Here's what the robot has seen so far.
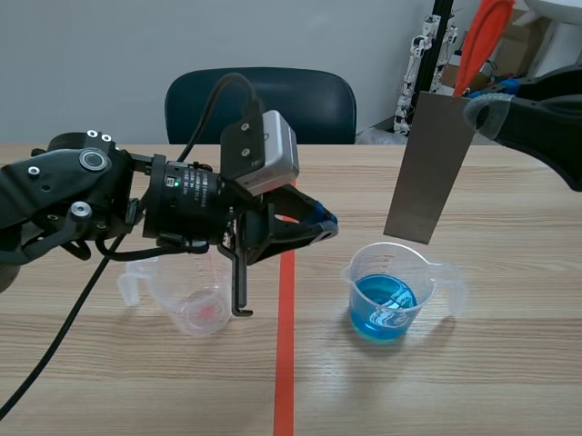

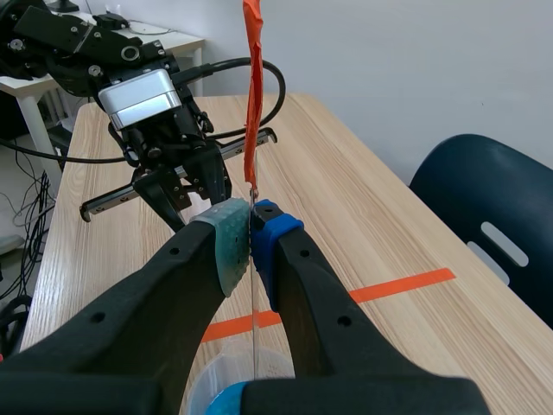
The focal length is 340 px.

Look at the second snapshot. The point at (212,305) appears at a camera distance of 4.1 inches.
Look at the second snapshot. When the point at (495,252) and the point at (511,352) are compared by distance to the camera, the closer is the point at (511,352).
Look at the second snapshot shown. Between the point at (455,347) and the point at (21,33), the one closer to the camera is the point at (21,33).
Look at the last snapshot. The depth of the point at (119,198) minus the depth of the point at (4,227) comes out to -39.0 inches.
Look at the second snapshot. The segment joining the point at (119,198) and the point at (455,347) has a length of 15.6 inches.
